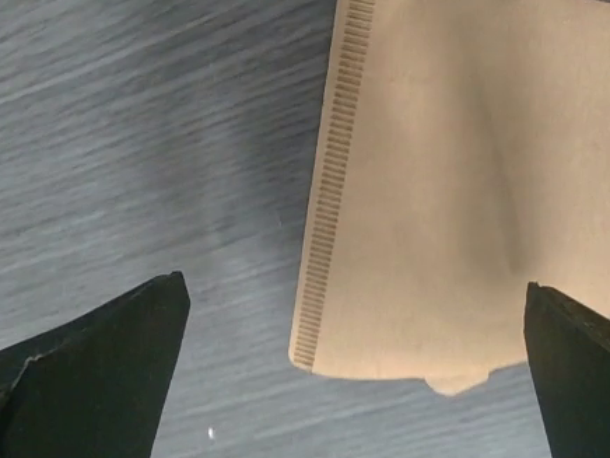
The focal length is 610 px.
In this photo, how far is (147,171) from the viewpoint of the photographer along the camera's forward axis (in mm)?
166

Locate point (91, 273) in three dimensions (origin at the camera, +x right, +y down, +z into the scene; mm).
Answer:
(-61, 13, 181)

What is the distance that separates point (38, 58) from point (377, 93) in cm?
8.7

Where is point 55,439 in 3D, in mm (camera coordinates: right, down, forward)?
(-35, 30, 90)

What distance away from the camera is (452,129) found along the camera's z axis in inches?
5.71

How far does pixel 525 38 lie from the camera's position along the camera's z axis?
13.4cm

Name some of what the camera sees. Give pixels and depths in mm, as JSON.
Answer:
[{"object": "brown coffee filter", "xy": [523, 154], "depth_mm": 144}]

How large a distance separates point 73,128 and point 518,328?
0.13 metres

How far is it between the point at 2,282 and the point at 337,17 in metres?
0.13

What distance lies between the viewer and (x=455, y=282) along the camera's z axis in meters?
0.16

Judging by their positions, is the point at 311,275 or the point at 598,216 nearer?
the point at 598,216

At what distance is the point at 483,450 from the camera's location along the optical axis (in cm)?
18.1

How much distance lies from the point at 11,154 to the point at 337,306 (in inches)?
3.85

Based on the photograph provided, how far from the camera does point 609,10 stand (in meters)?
0.13

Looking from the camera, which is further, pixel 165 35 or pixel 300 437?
pixel 300 437

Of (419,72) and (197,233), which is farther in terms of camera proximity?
(197,233)

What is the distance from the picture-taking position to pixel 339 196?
0.16m

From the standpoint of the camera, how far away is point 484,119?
0.14m
